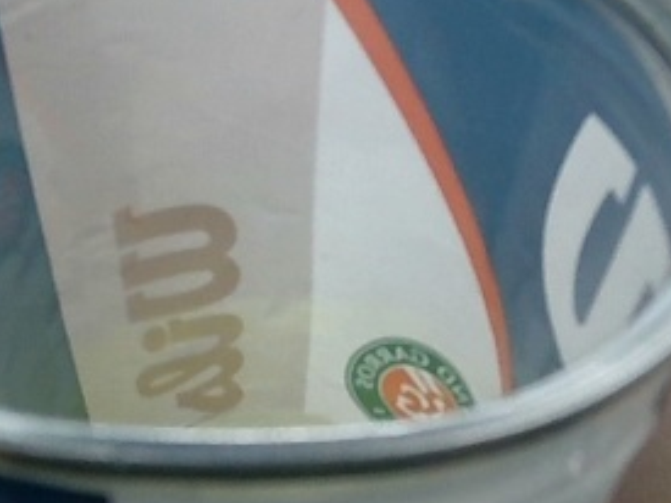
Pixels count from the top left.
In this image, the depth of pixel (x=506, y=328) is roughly 15 centimeters.
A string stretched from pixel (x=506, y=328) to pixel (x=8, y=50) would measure 9 centimeters.
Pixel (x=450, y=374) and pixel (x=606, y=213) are 5 centimeters apart.
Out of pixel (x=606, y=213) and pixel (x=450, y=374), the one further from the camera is pixel (x=450, y=374).
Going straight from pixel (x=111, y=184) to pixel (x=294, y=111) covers 3 centimeters.
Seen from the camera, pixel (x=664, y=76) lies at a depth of 11 centimeters.
